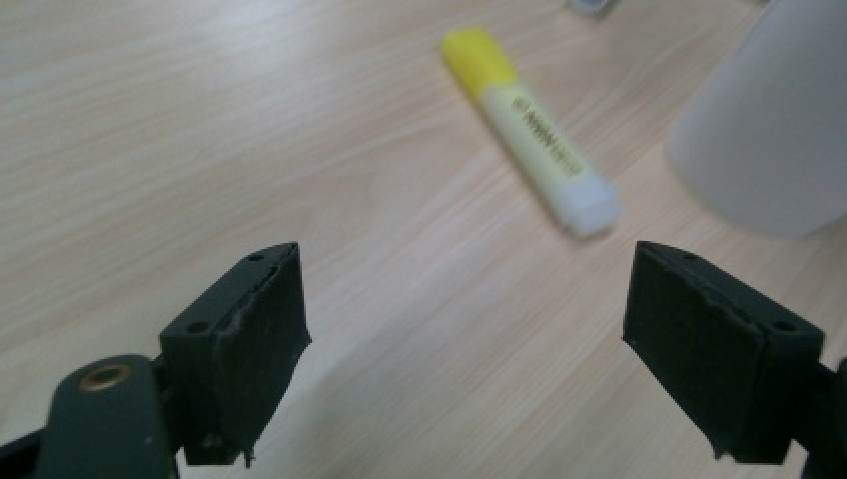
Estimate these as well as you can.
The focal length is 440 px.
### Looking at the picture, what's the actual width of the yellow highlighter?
23 mm.

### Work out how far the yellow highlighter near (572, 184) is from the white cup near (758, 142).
75 mm.

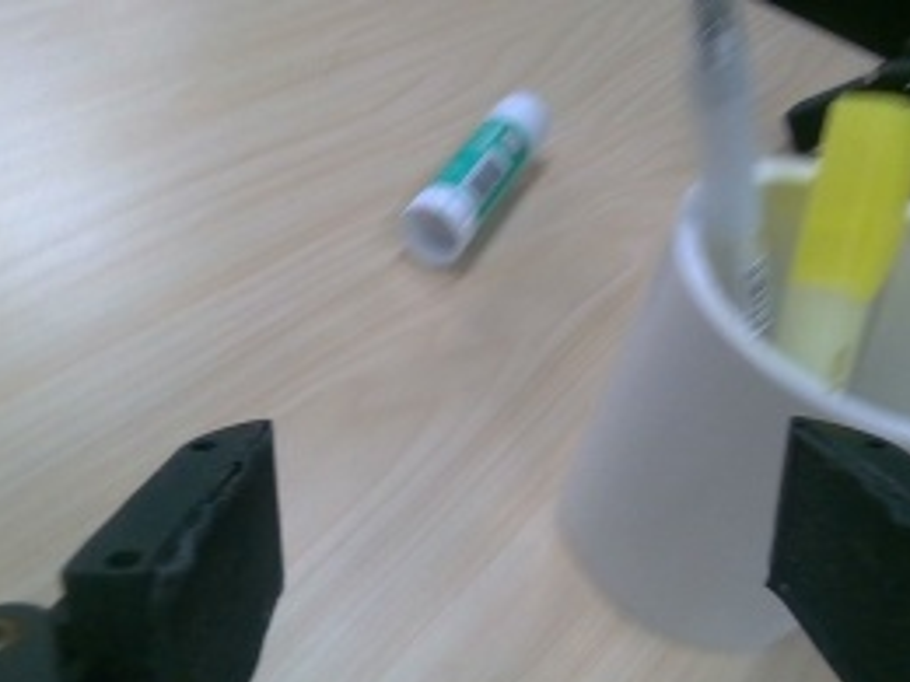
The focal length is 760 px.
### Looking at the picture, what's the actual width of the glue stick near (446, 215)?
25 mm.

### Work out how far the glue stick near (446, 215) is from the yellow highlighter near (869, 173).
139 mm.

